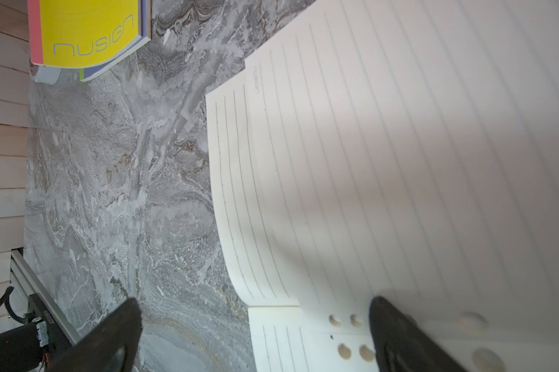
Would you say the notebook at (413, 135) is left or right of the gripper?

right

Tell me whether the jaws would still fall short of the page at (257, 273) once pushed 10 cm along their axis. (yes/no)

No.

What distance along the pointing axis separates the jaws from the notebook at (413, 135) (cm)? Round it. Number only.

3

